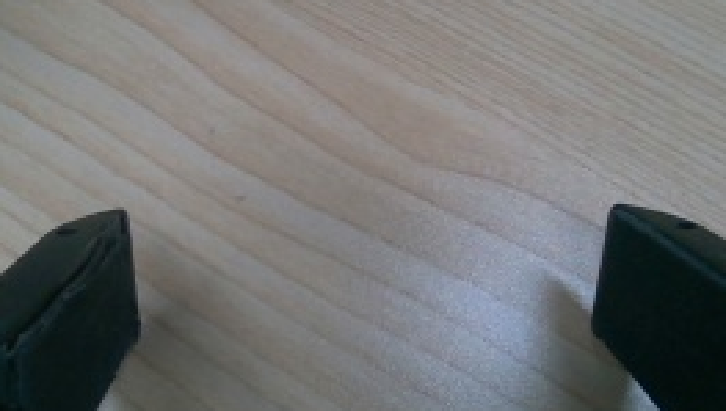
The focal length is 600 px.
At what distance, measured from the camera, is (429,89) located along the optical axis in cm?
13.2

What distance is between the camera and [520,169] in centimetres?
12.4

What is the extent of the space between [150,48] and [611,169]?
0.102 m

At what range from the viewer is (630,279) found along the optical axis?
8.5 cm

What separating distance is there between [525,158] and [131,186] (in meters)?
0.080

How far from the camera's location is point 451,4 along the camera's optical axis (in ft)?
0.474

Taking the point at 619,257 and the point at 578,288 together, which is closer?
the point at 619,257

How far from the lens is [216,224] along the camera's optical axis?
0.113 m

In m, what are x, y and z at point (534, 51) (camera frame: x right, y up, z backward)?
(0.039, 0.035, -0.140)

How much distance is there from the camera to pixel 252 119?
4.91 inches

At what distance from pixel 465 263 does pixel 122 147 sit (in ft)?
0.235

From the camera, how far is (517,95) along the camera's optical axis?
133 millimetres

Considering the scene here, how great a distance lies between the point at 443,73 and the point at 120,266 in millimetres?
84

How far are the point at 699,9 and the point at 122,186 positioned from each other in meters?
0.140

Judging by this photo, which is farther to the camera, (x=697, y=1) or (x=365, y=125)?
(x=697, y=1)

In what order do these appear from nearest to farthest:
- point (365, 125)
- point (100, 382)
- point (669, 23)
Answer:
point (100, 382)
point (365, 125)
point (669, 23)

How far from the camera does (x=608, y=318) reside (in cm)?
9.9

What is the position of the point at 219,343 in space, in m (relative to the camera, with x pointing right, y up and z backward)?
(-0.025, -0.024, -0.102)

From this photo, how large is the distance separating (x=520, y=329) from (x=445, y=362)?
0.59 inches

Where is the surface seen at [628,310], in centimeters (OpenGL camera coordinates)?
(3.7, -1.5, -8.6)

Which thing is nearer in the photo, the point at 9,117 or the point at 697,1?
the point at 9,117

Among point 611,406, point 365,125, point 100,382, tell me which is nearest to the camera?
point 100,382

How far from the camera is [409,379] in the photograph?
0.336 feet
